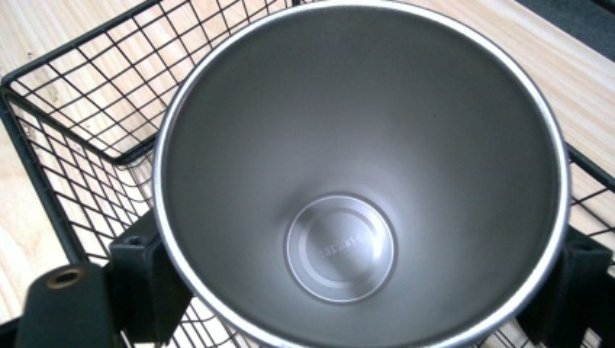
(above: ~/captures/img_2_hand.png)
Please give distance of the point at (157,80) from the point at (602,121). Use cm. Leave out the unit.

29.3

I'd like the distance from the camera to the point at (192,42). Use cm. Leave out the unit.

23.3

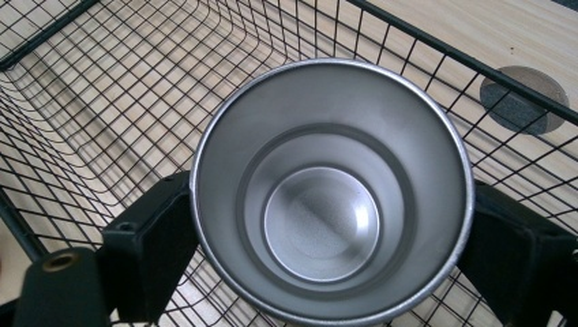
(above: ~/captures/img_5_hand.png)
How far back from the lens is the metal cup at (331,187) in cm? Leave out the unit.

10.6

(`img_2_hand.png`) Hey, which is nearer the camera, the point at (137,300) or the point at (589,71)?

point at (137,300)

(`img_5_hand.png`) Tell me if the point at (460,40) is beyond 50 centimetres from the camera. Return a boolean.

false

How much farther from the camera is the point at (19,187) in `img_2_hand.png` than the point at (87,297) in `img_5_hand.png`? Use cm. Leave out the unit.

14.3

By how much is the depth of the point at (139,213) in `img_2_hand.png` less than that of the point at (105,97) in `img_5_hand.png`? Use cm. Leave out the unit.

2.8

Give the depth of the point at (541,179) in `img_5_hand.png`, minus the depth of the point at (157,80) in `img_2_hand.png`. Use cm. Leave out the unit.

-5.8

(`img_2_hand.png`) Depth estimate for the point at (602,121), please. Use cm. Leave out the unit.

19.6

